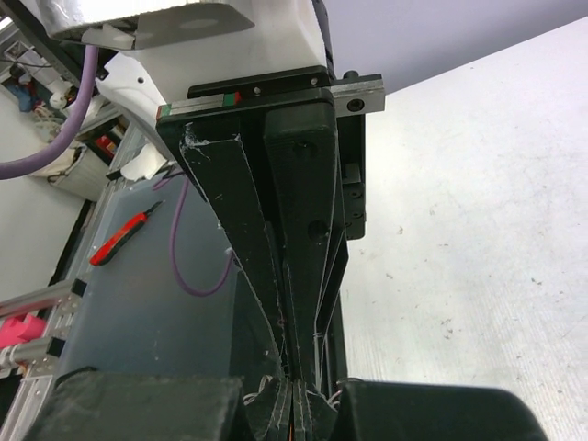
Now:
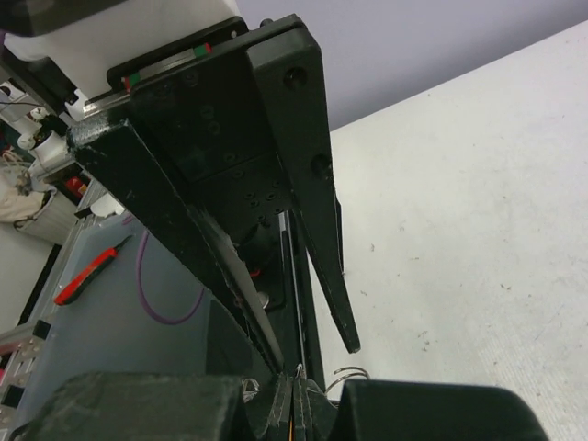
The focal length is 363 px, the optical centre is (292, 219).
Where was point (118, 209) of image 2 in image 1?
[148, 173]
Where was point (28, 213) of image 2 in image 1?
[61, 169]
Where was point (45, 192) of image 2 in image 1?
[76, 148]
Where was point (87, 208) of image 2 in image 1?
[118, 170]
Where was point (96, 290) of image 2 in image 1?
[127, 253]
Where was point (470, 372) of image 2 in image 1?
[492, 363]
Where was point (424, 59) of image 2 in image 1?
[469, 27]
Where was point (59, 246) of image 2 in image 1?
[89, 202]
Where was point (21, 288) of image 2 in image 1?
[56, 240]
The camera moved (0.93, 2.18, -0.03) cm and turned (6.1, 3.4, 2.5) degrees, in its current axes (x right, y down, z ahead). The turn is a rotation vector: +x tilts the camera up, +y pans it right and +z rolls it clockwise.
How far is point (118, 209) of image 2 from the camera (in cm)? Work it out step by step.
Same point in image 1: (148, 173)
Lens distortion: small
Without the rotation = (148, 173) rotated by (-6.1, -3.4, -2.5) degrees = (122, 218)
Disparity in y = 218 - 209 = 9 px, too small to triangulate
Depth ~ 83.1 cm
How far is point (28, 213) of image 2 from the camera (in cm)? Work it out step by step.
Same point in image 1: (61, 169)
Lens distortion: small
Without the rotation = (61, 169) rotated by (-6.1, -3.4, -2.5) degrees = (30, 218)
Disparity in y = 218 - 213 = 5 px, too small to triangulate
Depth ~ 215.8 cm
